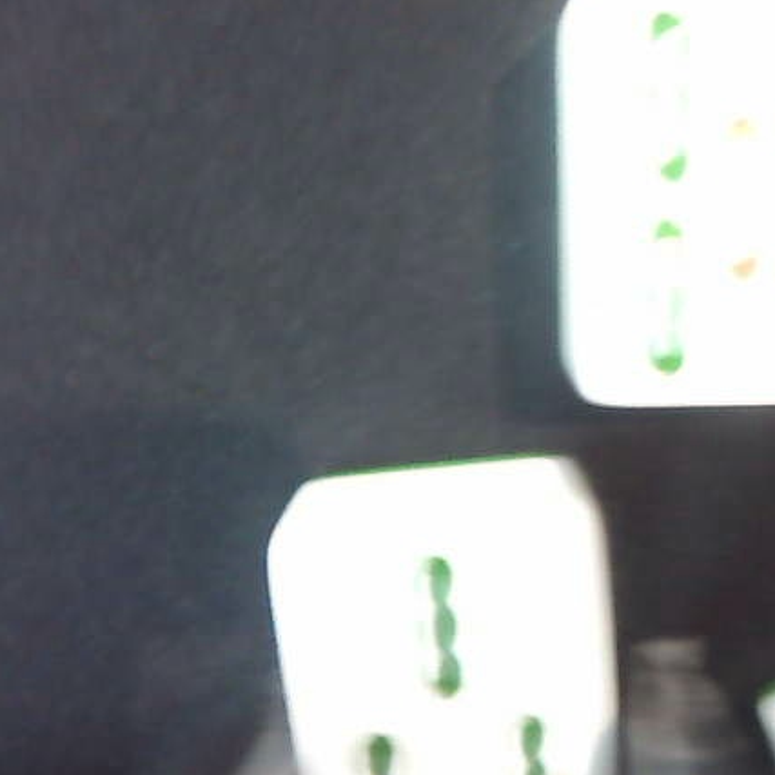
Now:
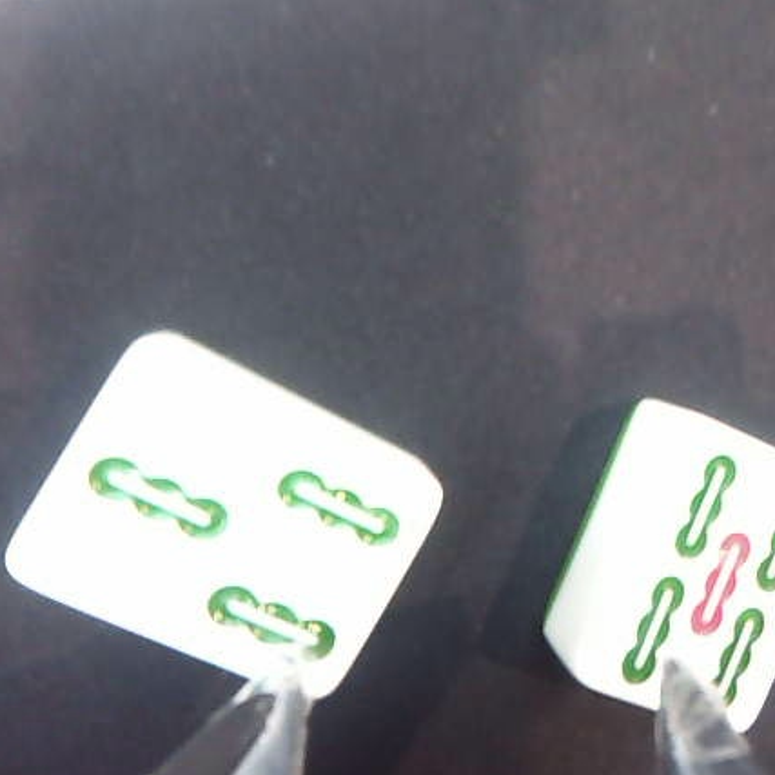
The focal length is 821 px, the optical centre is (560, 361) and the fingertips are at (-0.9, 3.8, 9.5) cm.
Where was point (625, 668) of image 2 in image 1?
[656, 362]
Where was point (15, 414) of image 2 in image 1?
out of view
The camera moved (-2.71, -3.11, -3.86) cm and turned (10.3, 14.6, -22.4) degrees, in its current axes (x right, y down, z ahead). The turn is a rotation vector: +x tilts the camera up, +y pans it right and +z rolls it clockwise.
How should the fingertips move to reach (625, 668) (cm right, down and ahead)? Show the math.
Match in image 1: (656, 362)
Lens distortion: small
With the camera's turn undone = (656, 362) rotated by (-10.3, -14.6, 22.4) degrees = (413, 505)
Parallax in x = 413 − 625 = -212 px
Pixels from centre = 413 − 560 = -147 px
Depth = (focal length × move right − pixels from centre × move ahead) ÷ parallax = (821 × (-2.71) − (-147) × (-3.86)) ÷ (-212) = (-2224.91 − 567.42) ÷ (-212) = -2792.33 ÷ (-212) = 13.2 cm
Right of the camera = (x − centre x) × depth ÷ focal length = (625 − 560) × 13.2 ÷ 821 = 1.0 cm
Down from the camera = (y − centre y) × depth ÷ focal length = (668 − 361) × 13.2 ÷ 821 = 4.9 cm
From the fingertips = (right, down, depth) − fingertips = (1.0, 4.9, 13.2) − (-0.9, 3.8, 9.5) = (1.9, 1.1, 3.7) cm
Between the fingers? no
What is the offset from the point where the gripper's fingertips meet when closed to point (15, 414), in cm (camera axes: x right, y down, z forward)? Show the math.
Match in image 1: out of view, so can't triangulate
Depth ≈ 11.5 cm
Right of the camera = (x − centre x) × depth ÷ focal length = (15 − 560) × 11.5 ÷ 821 = -7.6 cm
Down from the camera = (y − centre y) × depth ÷ focal length = (414 − 361) × 11.5 ÷ 821 = 0.7 cm
From the fingertips = (right, down, depth) − fingertips = (-7.6, 0.7, 11.5) − (-0.9, 3.8, 9.5) = (-6.7, -3.1, 2.0) cm
Between the fingers? no
